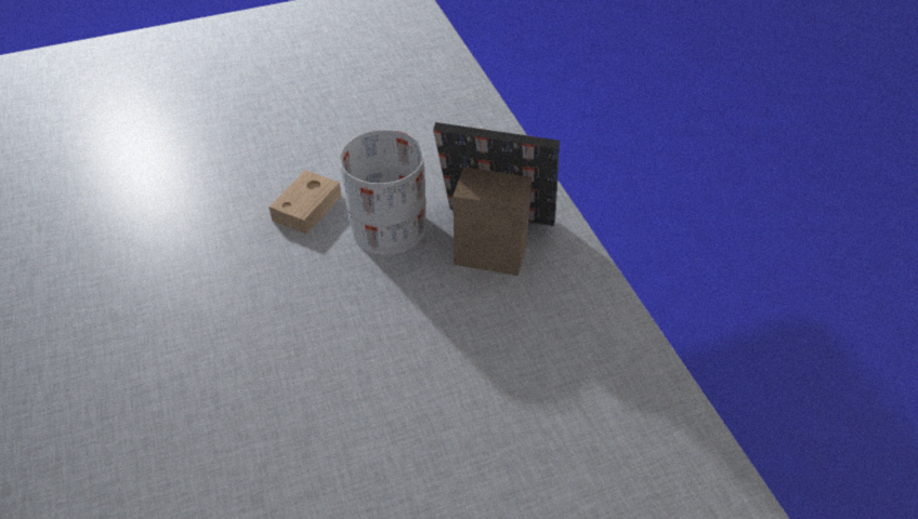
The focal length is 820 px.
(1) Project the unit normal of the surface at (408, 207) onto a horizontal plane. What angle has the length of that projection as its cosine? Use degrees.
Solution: 1 deg
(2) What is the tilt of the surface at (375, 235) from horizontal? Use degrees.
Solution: 88 deg
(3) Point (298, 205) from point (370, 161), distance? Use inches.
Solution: 4.9 in
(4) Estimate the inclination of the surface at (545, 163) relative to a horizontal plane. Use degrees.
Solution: 70 deg
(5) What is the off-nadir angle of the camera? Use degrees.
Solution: 43 deg
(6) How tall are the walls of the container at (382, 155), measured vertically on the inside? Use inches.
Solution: 5.2 in
